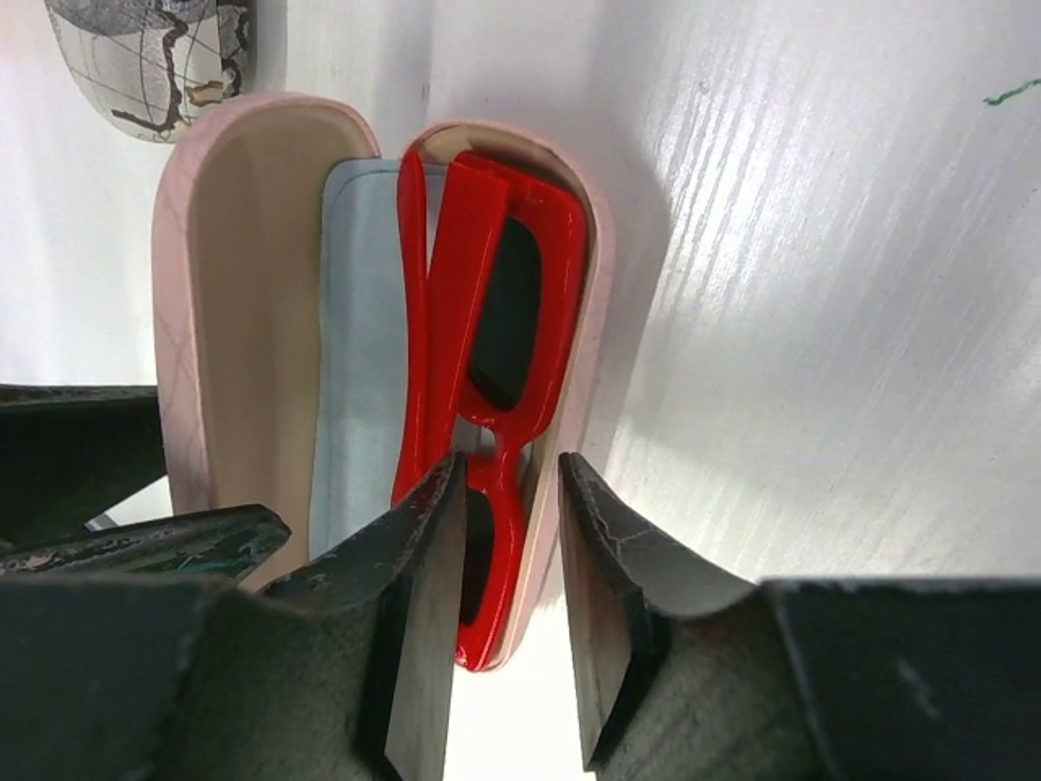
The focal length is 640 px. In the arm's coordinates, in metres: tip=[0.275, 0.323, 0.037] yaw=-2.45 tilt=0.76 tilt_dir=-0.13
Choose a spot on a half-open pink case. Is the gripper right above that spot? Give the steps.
Half-open pink case: at (236, 243)
Going straight down, the gripper lands at: (528, 453)
Gap right in the image ≈ -0.038 m
Gap up in the image ≈ 0.053 m
Image right, in the arm's axes = (cos(yaw), sin(yaw)) = (cos(-2.45), sin(-2.45)) = (-0.770, -0.638)
Image up, in the arm's axes = (-sin(yaw), cos(yaw)) = (0.638, -0.770)
Move = gap right · image right + gap up · image up = -0.038 · (-0.770, -0.638) + 0.053 · (0.638, -0.770) = (0.063, -0.017) m
Goal = tip + move = (0.275, 0.323) + (0.063, -0.017) = (0.338, 0.306) m
Distance to move = √(0.063² + (-0.017)²) = 0.065 m
Lined up (within 0.02 m)? 0.065 ≥ 0.02, so no
